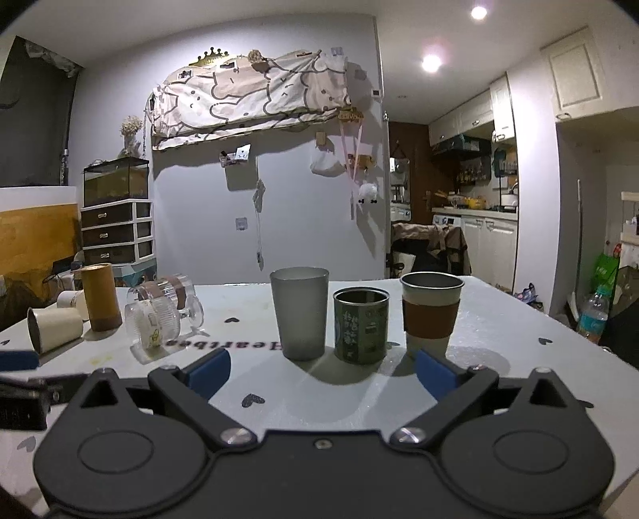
<question>Is the brown-sleeved paper cup closer to the image's left edge than to its right edge?
Options: yes | no</question>
<answer>no</answer>
<question>Suppose the frosted grey tumbler and the brown-sleeved paper cup switched positions. On which side of the frosted grey tumbler would the brown-sleeved paper cup then be, left or right?
Options: right | left</question>
<answer>left</answer>
